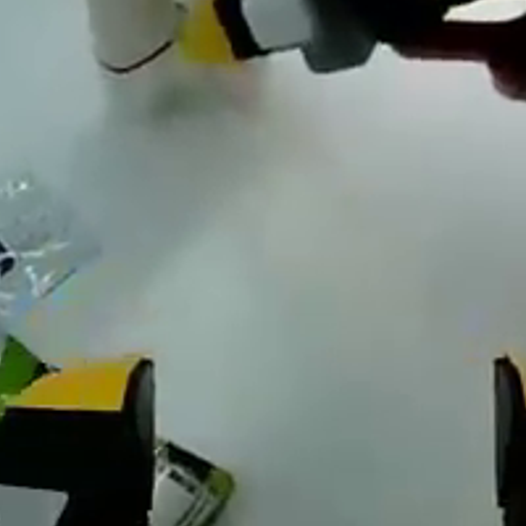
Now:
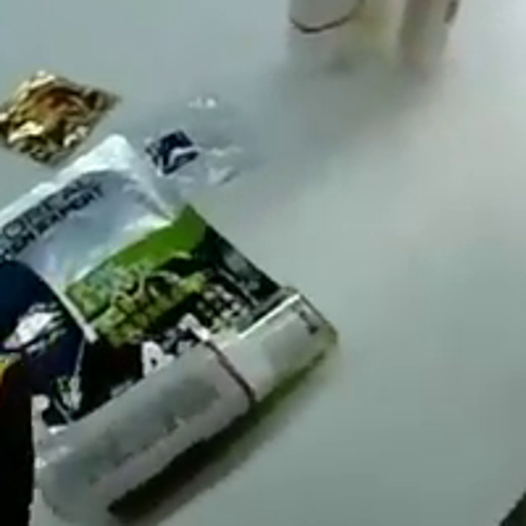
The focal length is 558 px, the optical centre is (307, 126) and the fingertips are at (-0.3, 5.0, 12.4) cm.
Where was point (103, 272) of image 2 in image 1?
out of view
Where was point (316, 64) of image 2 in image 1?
[135, 112]
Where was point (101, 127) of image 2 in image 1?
out of view
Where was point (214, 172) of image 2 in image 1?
[36, 280]
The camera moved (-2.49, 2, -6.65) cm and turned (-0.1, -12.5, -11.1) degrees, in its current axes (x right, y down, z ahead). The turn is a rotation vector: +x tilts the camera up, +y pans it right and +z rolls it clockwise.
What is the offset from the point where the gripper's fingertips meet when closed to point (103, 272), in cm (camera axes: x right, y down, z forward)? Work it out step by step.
Match in image 1: out of view, so can't triangulate
Depth by eye ≈ 22.9 cm
Right of the camera ≈ -9.0 cm
Down from the camera ≈ 6.5 cm
Offset = (right, down, depth) - fingertips = (-9.0, 6.5, 22.9) - (-0.3, 5.0, 12.4) = (-8.7, 1.5, 10.5) cm
Would closing now pinch that exact spot? no
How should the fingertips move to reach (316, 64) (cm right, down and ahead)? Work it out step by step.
Match in image 1: (135, 112)
Lens distortion: too large to triangulate
Depth by eye ≈ 35.0 cm
Right of the camera = (x - centre x) · depth / focal length = (316 - 307) · 35.0 / 558 = 0.6 cm
Down from the camera = (y - centre y) · depth / focal length = (64 - 126) · 35.0 / 558 = -3.9 cm
Offset = (right, down, depth) - fingertips = (0.6, -3.9, 35.0) - (-0.3, 5.0, 12.4) = (0.9, -8.9, 22.6) cm
Would closing now pinch that exact spot? no
